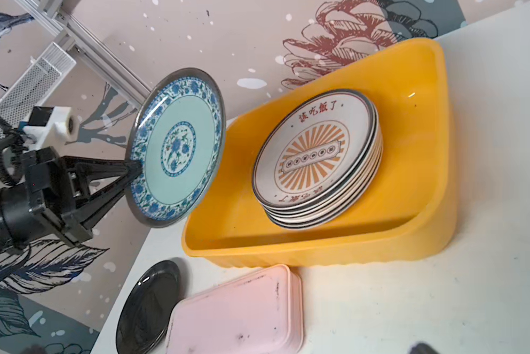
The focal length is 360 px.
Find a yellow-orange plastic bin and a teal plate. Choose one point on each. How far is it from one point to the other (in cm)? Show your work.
Yellow-orange plastic bin: pixel (398, 231), depth: about 28.8 cm
Teal plate: pixel (178, 135), depth: about 36.7 cm
Difference in the image plane: about 20.2 cm
Depth difference = 36.7 - 28.8 = 7.9 cm
Distance = sqrt(difference in the image plane^2 + depth difference^2) = sqrt(20.2^2 + 7.9^2) = 21.7 cm
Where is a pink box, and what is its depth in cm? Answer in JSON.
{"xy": [238, 324], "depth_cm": 40.3}
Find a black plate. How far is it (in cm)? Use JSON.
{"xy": [152, 298], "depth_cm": 58.6}
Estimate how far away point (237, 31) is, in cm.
64.9
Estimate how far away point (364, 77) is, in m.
0.469
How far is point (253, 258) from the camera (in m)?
0.417
